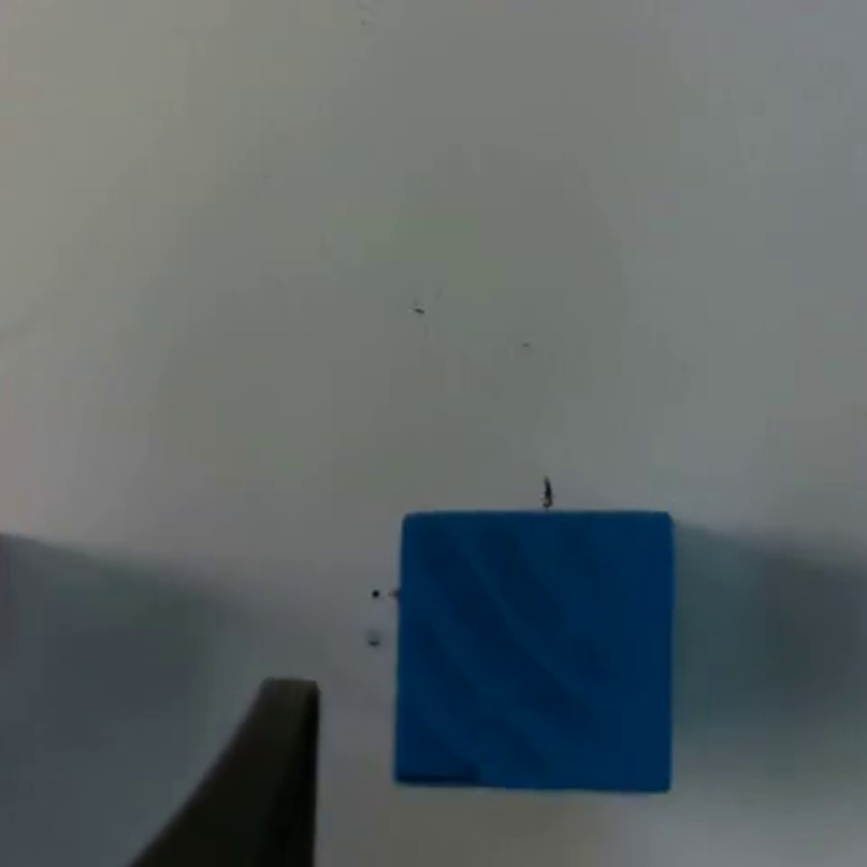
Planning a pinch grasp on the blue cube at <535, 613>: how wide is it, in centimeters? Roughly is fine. 5
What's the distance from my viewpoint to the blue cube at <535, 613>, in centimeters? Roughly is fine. 20
